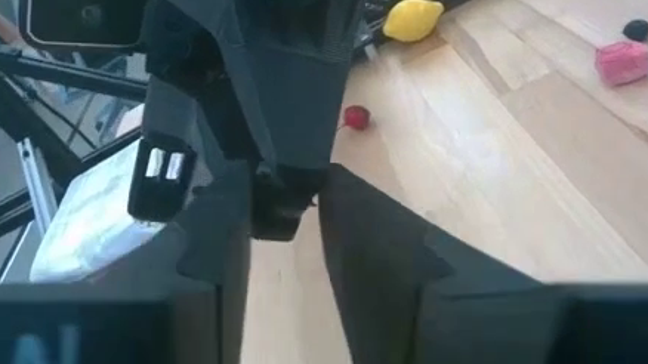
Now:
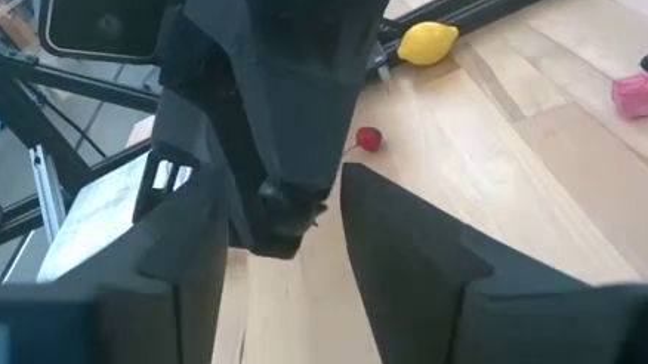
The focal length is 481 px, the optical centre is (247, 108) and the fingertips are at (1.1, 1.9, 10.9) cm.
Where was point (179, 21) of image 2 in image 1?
[163, 7]
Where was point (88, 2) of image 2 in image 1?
out of view
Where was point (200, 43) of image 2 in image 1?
[186, 28]
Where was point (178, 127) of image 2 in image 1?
[168, 115]
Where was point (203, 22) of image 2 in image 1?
[187, 7]
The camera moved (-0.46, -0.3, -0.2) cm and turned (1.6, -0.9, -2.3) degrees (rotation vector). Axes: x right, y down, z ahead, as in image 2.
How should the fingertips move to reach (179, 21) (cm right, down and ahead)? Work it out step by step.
Match in image 1: (163, 7)
Lens distortion: small
With the camera's turn undone = (163, 7) rotated by (-1.6, 0.9, 2.3) degrees = (175, 18)
Disparity in x = 175 - 179 = -4 px, too small to triangulate
Depth by eye ≈ 17.7 cm
Right of the camera = (x - centre x) · depth / focal length = (179 - 247) · 17.7 / 481 = -2.5 cm
Down from the camera = (y - centre y) · depth / focal length = (21 - 108) · 17.7 / 481 = -3.2 cm
Offset = (right, down, depth) - fingertips = (-2.5, -3.2, 17.7) - (1.1, 1.9, 10.9) = (-3.6, -5.1, 6.8) cm
Between the fingers? no
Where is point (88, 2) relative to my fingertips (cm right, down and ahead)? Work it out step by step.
Match in image 1: out of view, so can't triangulate
Depth by eye ≈ 17.9 cm
Right of the camera = (x - centre x) · depth / focal length = (88 - 247) · 17.9 / 481 = -5.9 cm
Down from the camera = (y - centre y) · depth / focal length = (2 - 108) · 17.9 / 481 = -3.9 cm
Offset = (right, down, depth) - fingertips = (-5.9, -3.9, 17.9) - (1.1, 1.9, 10.9) = (-7.0, -5.8, 7.0) cm
Between the fingers? no
